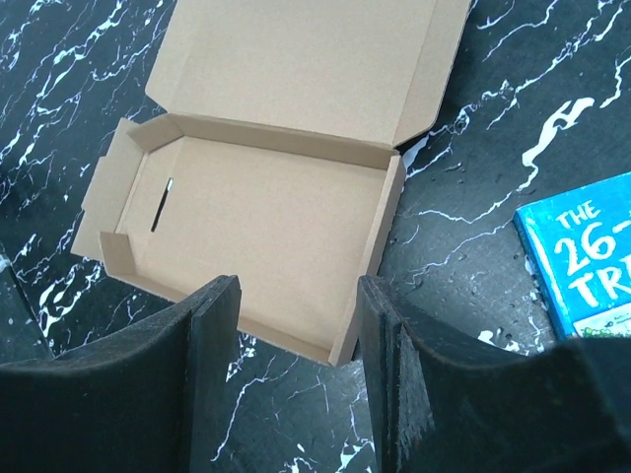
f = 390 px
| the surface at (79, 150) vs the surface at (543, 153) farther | surface at (79, 150) |
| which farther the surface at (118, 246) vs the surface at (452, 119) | surface at (118, 246) |
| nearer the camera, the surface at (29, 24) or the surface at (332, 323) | surface at (332, 323) |
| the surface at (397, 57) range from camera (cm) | 24 |
